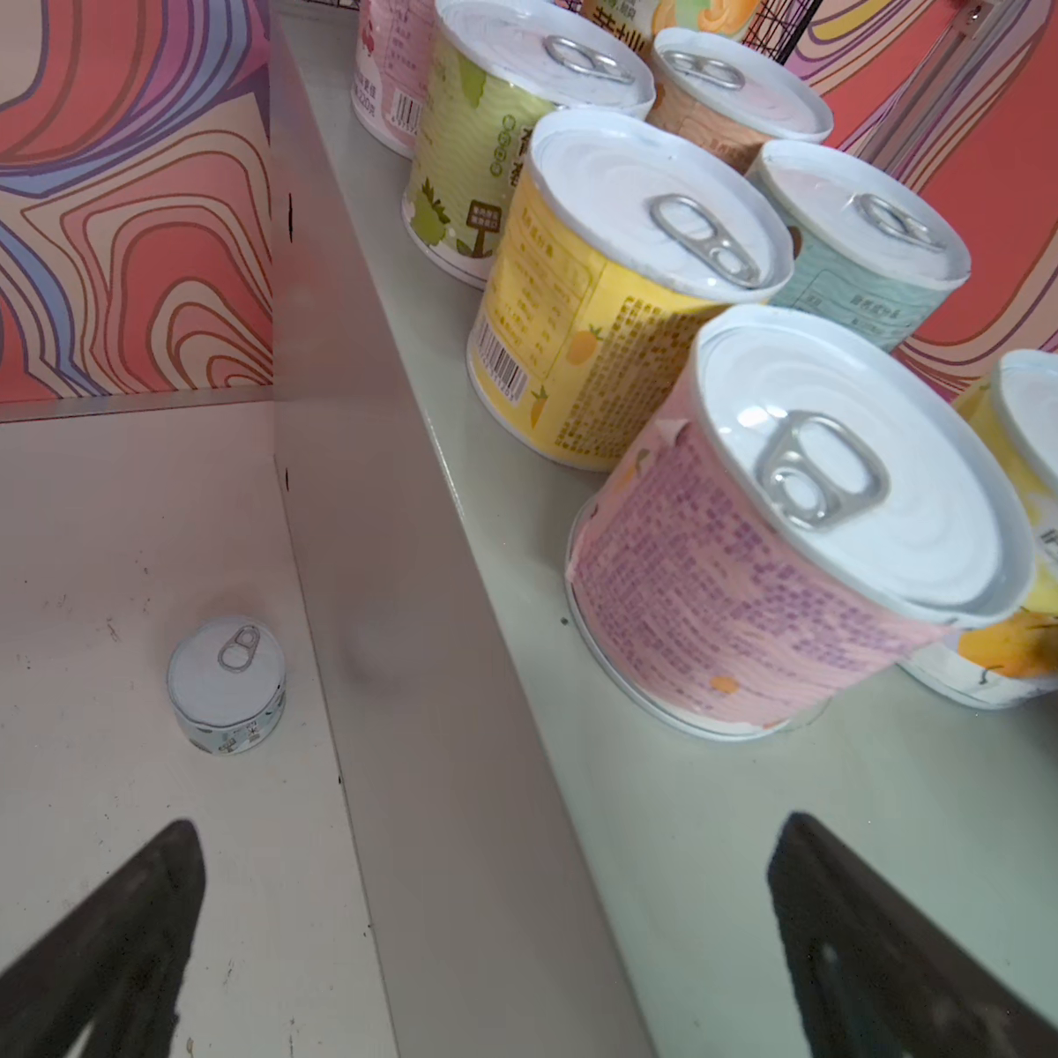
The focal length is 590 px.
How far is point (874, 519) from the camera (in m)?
0.109
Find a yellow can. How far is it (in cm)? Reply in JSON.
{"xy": [645, 240], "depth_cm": 14.2}
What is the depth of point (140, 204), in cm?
47.1
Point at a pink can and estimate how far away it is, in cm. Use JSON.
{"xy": [804, 526], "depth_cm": 10.1}
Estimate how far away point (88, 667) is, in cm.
43.4
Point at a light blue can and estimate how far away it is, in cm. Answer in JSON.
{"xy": [880, 255], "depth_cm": 17.7}
